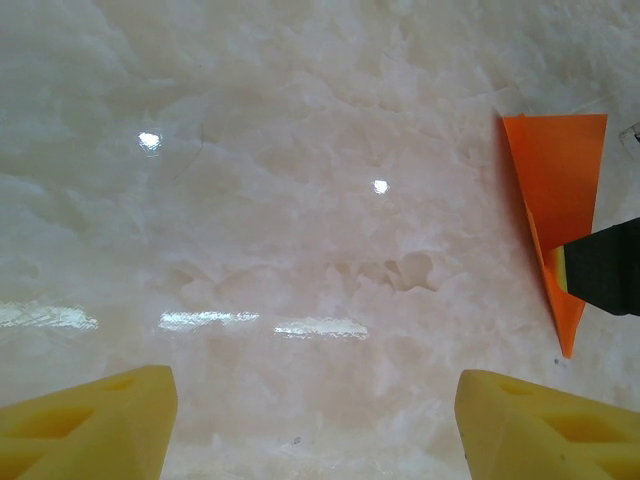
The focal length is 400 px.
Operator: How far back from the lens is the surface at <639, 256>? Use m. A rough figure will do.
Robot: 0.22 m.
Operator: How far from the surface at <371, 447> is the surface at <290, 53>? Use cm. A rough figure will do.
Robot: 25 cm.
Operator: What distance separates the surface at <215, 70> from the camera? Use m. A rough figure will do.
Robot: 0.23 m.
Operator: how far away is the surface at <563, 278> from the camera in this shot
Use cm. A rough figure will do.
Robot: 27 cm.
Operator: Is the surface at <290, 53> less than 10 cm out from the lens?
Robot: No.
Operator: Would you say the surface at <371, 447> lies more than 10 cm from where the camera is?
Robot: Yes.
